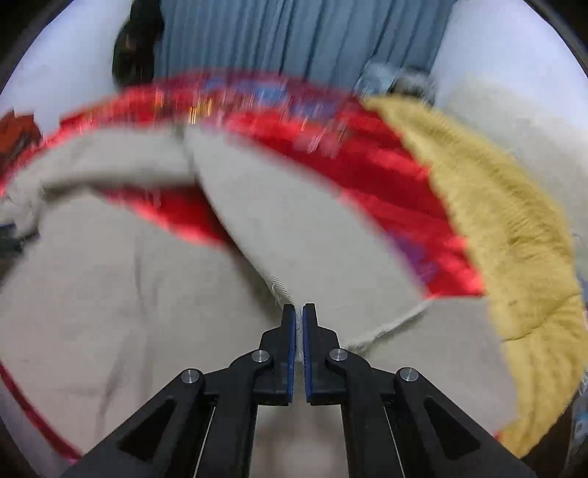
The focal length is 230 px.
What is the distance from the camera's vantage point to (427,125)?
68.9cm

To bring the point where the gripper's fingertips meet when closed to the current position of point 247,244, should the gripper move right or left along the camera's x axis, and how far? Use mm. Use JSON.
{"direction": "left", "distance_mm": 43}

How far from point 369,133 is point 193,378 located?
0.721 m

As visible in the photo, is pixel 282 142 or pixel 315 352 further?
pixel 282 142

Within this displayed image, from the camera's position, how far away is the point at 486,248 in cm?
32.6

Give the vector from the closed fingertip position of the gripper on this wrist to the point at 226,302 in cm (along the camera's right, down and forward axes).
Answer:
(-5.8, 0.4, 4.2)

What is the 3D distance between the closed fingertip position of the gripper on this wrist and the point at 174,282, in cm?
11.6

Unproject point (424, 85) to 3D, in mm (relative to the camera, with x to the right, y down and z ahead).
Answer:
(1167, -1521, 1388)

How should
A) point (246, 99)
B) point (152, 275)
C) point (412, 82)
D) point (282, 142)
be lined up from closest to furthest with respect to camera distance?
point (152, 275), point (282, 142), point (246, 99), point (412, 82)

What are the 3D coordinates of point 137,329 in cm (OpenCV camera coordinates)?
(-12.7, 6.3, 13.9)

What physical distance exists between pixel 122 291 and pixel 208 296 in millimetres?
85

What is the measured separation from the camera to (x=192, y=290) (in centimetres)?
17.2

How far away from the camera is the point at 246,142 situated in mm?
391

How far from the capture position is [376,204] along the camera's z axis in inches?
12.90

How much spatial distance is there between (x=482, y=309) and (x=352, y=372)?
26.5cm

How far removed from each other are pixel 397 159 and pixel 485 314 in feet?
1.404

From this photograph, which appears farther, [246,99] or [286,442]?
[246,99]

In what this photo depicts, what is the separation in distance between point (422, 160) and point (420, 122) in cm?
35.1

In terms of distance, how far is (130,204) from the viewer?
0.219 metres

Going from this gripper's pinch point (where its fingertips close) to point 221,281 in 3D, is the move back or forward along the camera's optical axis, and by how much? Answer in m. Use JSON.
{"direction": "forward", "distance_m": 0.053}

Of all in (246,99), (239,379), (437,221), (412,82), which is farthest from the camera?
(412,82)

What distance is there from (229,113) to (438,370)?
0.654 metres

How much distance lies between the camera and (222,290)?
0.584 feet

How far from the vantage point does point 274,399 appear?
63mm

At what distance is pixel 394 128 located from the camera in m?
0.733

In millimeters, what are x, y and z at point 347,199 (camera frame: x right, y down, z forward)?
(75, -77, 322)
